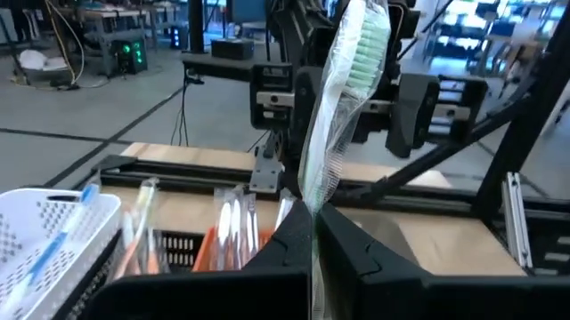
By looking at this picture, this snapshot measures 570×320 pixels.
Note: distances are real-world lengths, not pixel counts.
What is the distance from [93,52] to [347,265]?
4.746 metres

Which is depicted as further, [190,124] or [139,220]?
[190,124]

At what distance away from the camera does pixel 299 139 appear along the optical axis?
0.237 meters

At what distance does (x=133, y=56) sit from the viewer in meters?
3.892

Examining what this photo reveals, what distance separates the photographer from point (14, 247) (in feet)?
1.195

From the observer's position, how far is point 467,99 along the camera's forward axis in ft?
0.749

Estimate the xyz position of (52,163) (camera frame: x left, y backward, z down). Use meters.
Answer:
(1.700, -2.060, 0.002)

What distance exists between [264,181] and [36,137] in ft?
8.975

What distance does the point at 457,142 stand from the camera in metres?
0.238

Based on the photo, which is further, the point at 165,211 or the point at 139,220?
the point at 165,211

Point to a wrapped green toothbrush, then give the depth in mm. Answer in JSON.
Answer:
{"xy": [343, 99], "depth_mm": 106}

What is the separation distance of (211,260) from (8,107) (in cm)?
367.1

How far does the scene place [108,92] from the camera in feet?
11.211

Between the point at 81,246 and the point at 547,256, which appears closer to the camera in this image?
the point at 81,246

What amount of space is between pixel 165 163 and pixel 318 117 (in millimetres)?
535

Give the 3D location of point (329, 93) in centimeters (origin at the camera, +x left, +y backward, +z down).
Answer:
(-1.5, -10.6, -2.5)

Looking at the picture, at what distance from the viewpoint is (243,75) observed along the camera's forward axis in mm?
911

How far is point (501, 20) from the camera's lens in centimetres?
384.0
